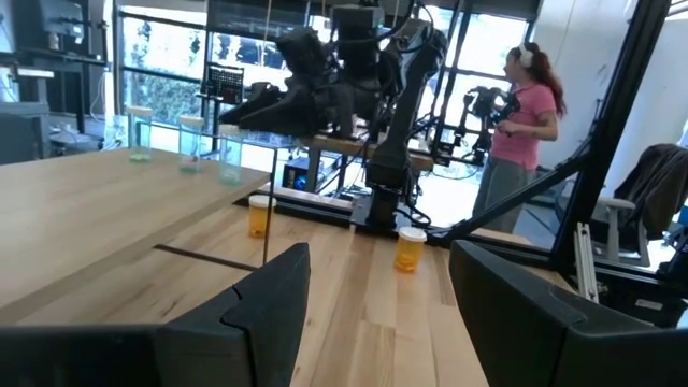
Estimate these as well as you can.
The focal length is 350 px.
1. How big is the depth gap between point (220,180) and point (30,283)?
From the camera, point (220,180) is more distant than point (30,283) by 21.2 centimeters.
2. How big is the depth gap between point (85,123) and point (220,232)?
From the camera, point (85,123) is more distant than point (220,232) by 307.3 centimeters.
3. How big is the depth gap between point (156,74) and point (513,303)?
From the camera, point (156,74) is more distant than point (513,303) by 398.4 centimeters.
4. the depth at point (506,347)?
The camera is separated from point (506,347) by 7.5 centimeters.
